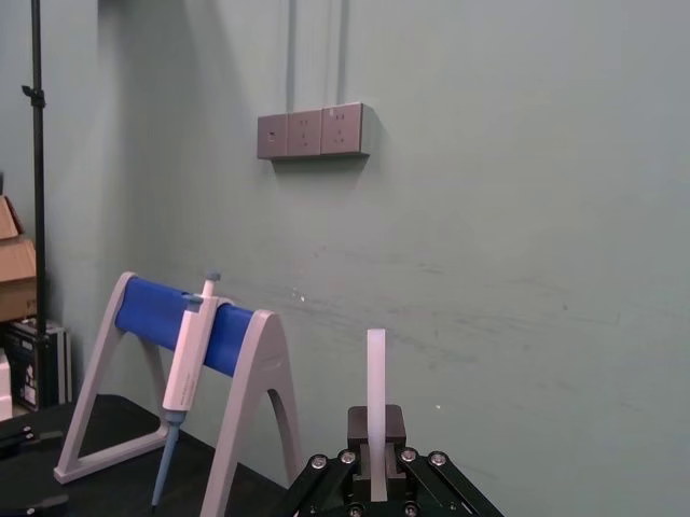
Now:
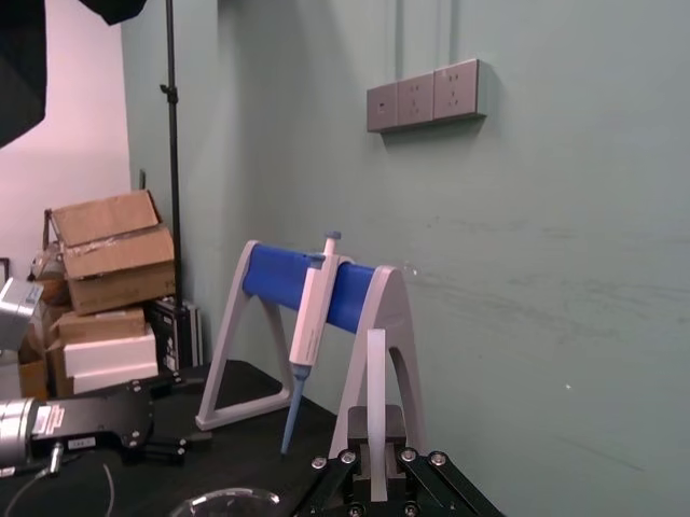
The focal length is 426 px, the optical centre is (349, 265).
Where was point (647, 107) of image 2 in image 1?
[499, 164]
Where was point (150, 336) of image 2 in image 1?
[4, 364]
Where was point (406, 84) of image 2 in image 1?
[296, 117]
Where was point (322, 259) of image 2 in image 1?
[200, 301]
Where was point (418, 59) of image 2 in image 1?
[308, 95]
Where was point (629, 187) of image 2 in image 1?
[486, 231]
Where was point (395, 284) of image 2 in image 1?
[272, 329]
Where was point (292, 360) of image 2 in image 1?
[166, 406]
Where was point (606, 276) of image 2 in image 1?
[468, 308]
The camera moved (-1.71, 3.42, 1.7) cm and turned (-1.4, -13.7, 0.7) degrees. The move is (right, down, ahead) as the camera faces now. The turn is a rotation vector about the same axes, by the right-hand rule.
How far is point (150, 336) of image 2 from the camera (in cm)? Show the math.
Match in image 1: (4, 364)
Lens distortion: small
Without the rotation = (4, 364) rotated by (1.4, 13.7, -0.7) degrees = (150, 343)
Disparity in y = 343 - 336 = 7 px, too small to triangulate
Depth ≈ 163.3 cm
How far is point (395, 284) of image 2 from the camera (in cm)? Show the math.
Match in image 1: (272, 329)
Lens distortion: small
Without the rotation = (272, 329) rotated by (1.4, 13.7, -0.7) degrees = (376, 318)
Disparity in y = 318 - 284 = 34 px
Pixels from centre = 318 - 265 = 53 px
Depth = (focal length · move down - pixels from centre · move ahead) / disparity = (426 · 3.42 - 53 · 1.7) / 34 = (1456.92 - 90.1) / 34 = 1366.82 / 34 = 40.2 cm
